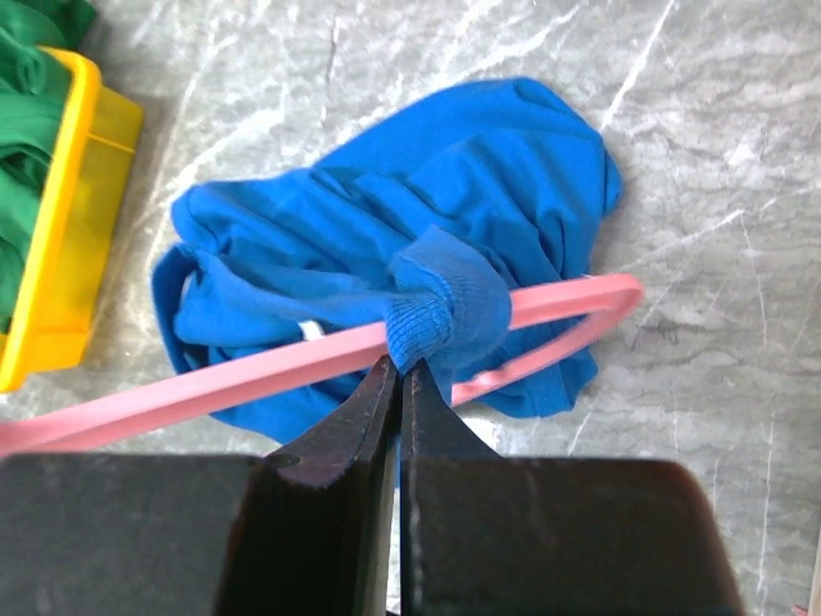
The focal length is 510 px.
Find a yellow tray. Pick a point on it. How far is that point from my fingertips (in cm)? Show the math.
Where the fingertips would meet: at (401, 367), depth ~ 14.9 cm
Yellow tray: at (98, 135), depth ~ 36.3 cm
Forward = object depth - fingertip depth = 36.3 - 14.9 = 21.4 cm
Right of the fingertips ~ -22.9 cm
Down from the fingertips ~ -14.2 cm
Straight-line distance = sqrt(forward**2 + right**2 + down**2) = sqrt(21.4**2 + (-22.9)**2 + (-14.2)**2) = 34.4 cm
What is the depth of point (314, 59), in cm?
34.8
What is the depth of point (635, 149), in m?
0.27
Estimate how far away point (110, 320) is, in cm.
40.7
